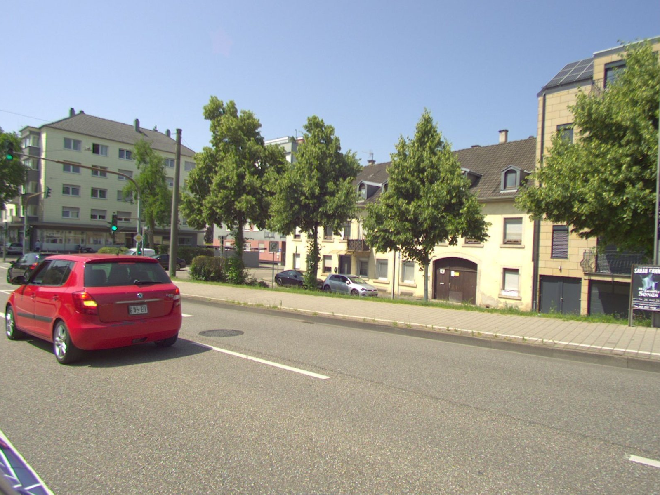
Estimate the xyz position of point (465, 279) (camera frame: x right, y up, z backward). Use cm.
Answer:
(860, -195, -2620)

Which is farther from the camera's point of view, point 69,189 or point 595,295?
point 69,189

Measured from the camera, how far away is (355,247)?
3144 centimetres

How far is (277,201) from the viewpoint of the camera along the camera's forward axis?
23.0 metres

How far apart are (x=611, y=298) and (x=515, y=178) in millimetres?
8686

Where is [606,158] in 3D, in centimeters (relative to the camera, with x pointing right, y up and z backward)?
(718, 224, -1076)

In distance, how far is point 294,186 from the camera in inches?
798

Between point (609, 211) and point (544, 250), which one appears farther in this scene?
point (544, 250)

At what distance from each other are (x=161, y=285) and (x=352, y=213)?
15036mm

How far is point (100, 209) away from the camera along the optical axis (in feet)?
180

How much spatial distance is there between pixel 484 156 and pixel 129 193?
41.1 metres

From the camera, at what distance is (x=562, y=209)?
11.1 metres

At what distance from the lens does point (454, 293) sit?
26.7 meters

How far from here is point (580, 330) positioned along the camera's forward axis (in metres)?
8.24

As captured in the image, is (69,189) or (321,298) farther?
(69,189)

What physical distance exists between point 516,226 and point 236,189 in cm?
1645

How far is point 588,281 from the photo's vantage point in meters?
21.1

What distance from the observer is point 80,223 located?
174ft

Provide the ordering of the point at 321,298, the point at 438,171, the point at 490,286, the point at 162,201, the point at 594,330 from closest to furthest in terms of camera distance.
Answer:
1. the point at 594,330
2. the point at 321,298
3. the point at 438,171
4. the point at 490,286
5. the point at 162,201

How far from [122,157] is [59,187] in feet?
36.7

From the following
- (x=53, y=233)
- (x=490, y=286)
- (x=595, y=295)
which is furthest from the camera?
(x=53, y=233)

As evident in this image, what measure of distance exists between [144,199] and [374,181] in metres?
32.5

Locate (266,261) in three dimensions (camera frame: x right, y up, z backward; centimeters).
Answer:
(-1105, -243, -7167)
